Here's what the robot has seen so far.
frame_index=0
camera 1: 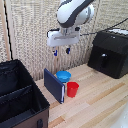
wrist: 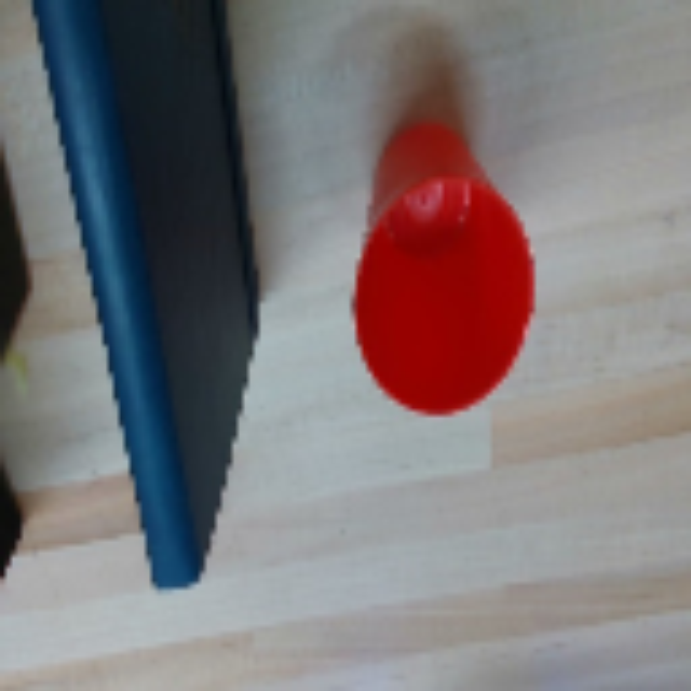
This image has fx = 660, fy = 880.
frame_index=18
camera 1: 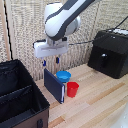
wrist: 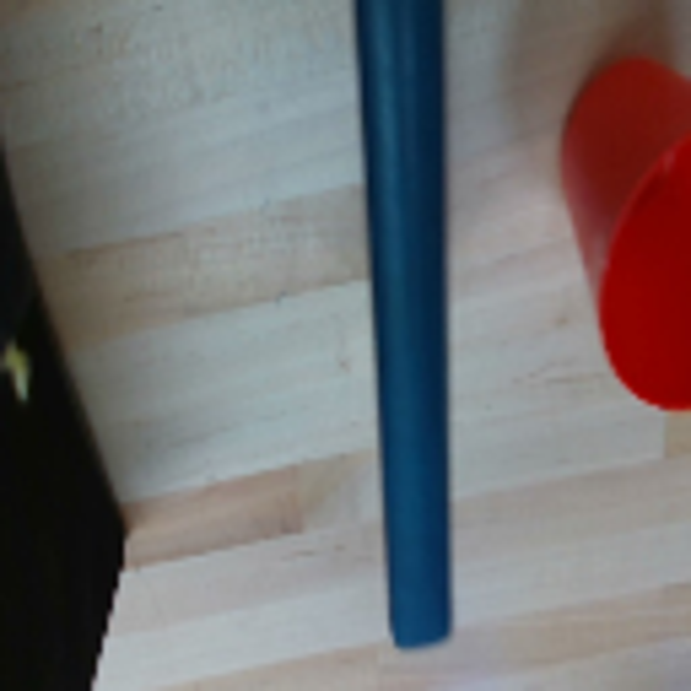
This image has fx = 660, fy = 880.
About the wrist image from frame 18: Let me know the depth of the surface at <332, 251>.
31.6 cm.
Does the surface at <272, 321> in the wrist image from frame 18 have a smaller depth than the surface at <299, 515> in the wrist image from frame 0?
Yep.
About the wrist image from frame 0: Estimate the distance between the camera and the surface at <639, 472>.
41.5 cm.
